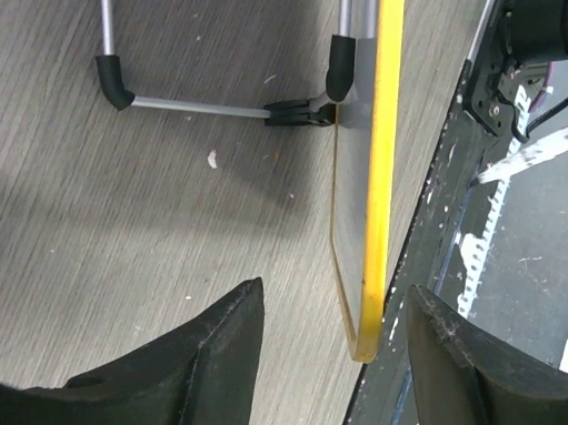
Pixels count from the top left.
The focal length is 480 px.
From where the camera is, is the spot at (111, 56) the more distant one compared to the spot at (196, 69)? Return JSON.
Answer:
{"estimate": false}
Tell me the distance from the camera to the spot at (172, 224). [cm] Return JSON.
Answer:
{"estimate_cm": 28.2}
How far does the spot at (411, 245) lie from the point of view of this shot (cm)? Return JSON.
Answer:
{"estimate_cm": 41.0}
If I'm looking through this camera, how far away is the spot at (1, 378) (cm)? Return JSON.
Answer:
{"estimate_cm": 24.0}
Using depth, how far is the spot at (196, 69) from the spot at (111, 56) (cm)? Return JSON.
Answer:
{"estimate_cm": 5.0}
